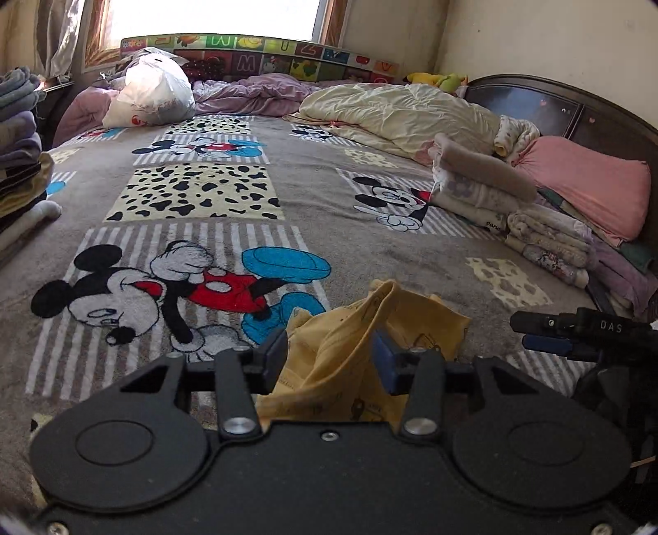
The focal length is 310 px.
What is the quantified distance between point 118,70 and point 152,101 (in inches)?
23.31

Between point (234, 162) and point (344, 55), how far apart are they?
1.357 m

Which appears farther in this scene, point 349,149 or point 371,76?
point 371,76

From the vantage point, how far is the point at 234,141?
80.6 centimetres

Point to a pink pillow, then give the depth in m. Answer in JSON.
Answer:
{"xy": [588, 181], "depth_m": 0.718}

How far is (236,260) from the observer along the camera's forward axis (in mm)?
373

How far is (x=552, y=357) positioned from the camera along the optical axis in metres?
0.336

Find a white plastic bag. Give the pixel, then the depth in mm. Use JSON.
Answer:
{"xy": [152, 92], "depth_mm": 842}

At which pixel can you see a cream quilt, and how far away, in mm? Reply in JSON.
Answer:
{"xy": [402, 111], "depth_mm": 981}

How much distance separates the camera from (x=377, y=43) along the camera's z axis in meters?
1.533

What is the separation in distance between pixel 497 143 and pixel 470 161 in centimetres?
66.2

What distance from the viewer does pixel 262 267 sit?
37.1 centimetres

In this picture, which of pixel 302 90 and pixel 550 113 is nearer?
pixel 550 113

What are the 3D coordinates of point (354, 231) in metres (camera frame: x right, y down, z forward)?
(0.039, -0.057, 0.503)

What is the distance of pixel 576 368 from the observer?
1.067 ft

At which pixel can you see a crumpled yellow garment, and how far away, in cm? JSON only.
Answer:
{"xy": [350, 329], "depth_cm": 17.1}

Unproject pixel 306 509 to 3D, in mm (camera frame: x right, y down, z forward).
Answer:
(-4, 40, 39)

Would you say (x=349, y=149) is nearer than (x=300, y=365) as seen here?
No

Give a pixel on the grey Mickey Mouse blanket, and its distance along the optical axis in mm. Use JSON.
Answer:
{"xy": [312, 197], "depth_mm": 567}

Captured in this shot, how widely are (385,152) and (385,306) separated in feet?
3.031

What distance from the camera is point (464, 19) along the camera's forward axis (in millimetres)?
1361

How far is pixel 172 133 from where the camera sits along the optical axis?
2.722 feet
